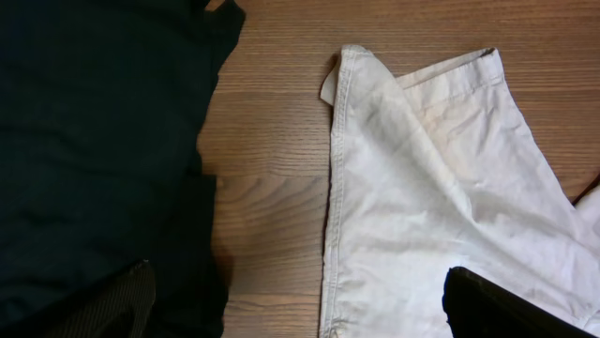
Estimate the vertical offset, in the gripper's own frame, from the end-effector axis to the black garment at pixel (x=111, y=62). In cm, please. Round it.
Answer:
4 up
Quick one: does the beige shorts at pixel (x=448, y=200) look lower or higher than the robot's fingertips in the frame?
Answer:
higher
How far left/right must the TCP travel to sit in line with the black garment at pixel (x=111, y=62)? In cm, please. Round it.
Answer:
18 left
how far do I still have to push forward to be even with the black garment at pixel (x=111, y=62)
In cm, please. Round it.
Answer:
23
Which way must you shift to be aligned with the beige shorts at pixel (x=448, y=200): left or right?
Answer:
right
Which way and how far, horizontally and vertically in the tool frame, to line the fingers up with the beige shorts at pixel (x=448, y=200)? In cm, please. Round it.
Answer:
16 right; 10 down
